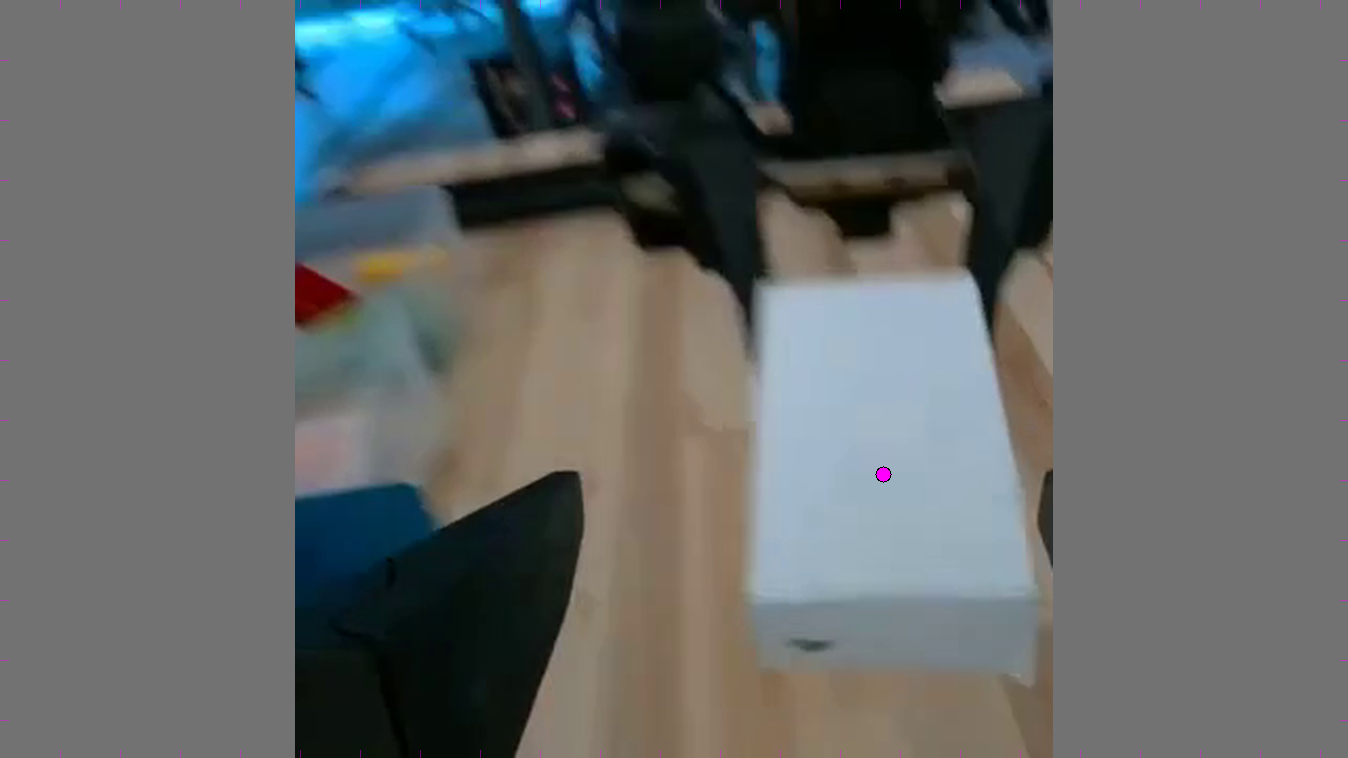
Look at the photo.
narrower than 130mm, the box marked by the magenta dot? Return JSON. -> {"result": true}
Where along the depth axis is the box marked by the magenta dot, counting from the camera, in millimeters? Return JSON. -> {"result_mm": 154}
